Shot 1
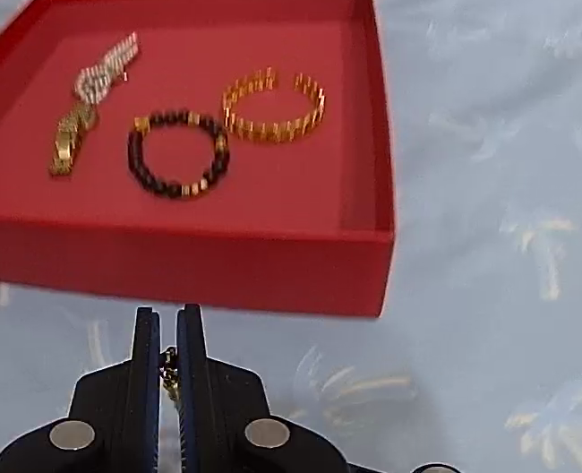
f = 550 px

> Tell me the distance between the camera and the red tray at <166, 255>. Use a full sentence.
Seen from the camera, the red tray at <166, 255> lies at a depth of 202 millimeters.
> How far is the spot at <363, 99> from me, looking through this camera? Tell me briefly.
The spot at <363, 99> sits 315 millimeters from the camera.
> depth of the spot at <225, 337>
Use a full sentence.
Measured from the camera, the spot at <225, 337> is 219 millimeters away.
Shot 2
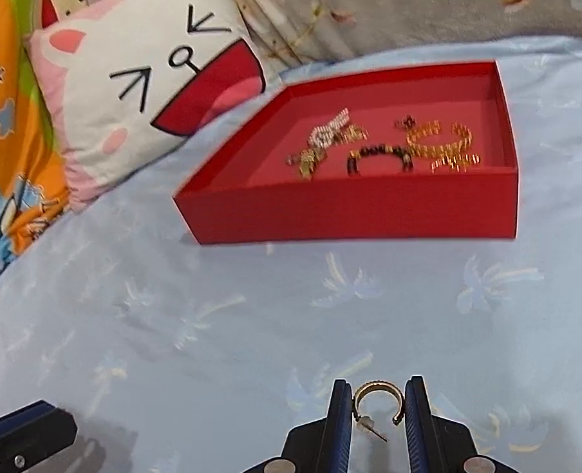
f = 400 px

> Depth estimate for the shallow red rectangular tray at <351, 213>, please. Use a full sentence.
The estimated depth of the shallow red rectangular tray at <351, 213> from the camera is 248 millimeters.
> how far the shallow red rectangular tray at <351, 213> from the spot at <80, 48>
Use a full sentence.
As the crow flies, the shallow red rectangular tray at <351, 213> to the spot at <80, 48> is 526 millimeters.
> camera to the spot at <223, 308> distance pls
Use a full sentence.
In this image, the depth of the spot at <223, 308> is roughly 255 millimeters.
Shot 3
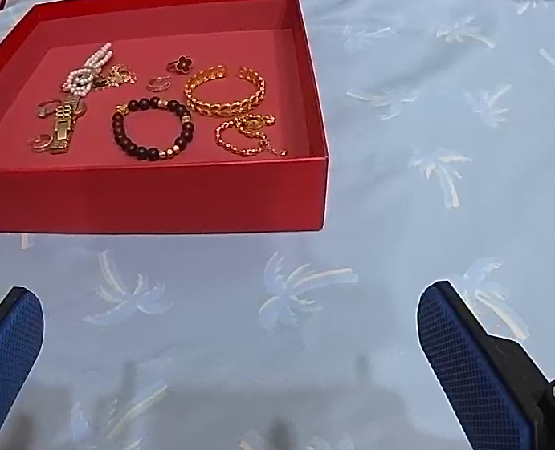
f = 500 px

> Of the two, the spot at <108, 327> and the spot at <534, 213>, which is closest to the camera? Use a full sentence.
Of the spot at <108, 327> and the spot at <534, 213>, the camera is closer to the spot at <108, 327>.
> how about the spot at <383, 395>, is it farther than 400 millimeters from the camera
Nope.
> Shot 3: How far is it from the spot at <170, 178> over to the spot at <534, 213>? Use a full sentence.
Measured in 3D, the distance from the spot at <170, 178> to the spot at <534, 213> is 205 millimeters.
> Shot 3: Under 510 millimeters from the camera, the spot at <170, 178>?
Yep.
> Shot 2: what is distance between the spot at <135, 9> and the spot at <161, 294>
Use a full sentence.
The spot at <161, 294> lies at a distance from the spot at <135, 9> of about 481 millimeters.
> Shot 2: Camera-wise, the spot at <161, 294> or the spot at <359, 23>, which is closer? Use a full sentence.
Between the spot at <161, 294> and the spot at <359, 23>, the one that comes first in depth is the spot at <161, 294>.
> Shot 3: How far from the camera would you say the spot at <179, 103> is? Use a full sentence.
Looking through the camera, the spot at <179, 103> is about 349 millimeters away.
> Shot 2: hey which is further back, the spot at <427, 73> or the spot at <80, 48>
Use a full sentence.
Between the spot at <80, 48> and the spot at <427, 73>, the one that lies farther from the camera is the spot at <80, 48>.
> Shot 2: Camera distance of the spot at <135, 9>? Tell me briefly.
The spot at <135, 9> sits 516 millimeters from the camera.
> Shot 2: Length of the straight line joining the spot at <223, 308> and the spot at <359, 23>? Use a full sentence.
The 3D distance between the spot at <223, 308> and the spot at <359, 23> comes to 481 millimeters.
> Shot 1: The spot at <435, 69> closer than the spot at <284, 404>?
Nope.
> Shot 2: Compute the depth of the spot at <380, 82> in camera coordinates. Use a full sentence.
From where the picture was taken, the spot at <380, 82> is about 417 millimeters away.
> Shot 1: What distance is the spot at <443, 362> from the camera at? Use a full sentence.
From the look of it, the spot at <443, 362> is 208 millimeters from the camera.
